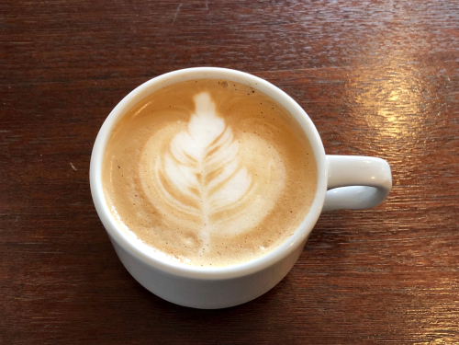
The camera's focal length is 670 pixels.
Find the distance between the white ceramic mug located at (263, 266) and the camera. Tell me briefly. 25.9 cm, roughly.
Depth to the coffee located at (208, 173), please. Tell me briefly. About 28.8 cm from the camera.
Estimate the real-world distance between the surface at (446, 77) and the surface at (304, 275). Tell me briefly. roughly 14.2 cm
What's the z-distance of the cup handle located at (356, 182) from the camera? Tell me briefly. 27.7 cm.
The surface at (304, 275) vs the cup rim located at (186, 268): is the first one nearer the camera? no
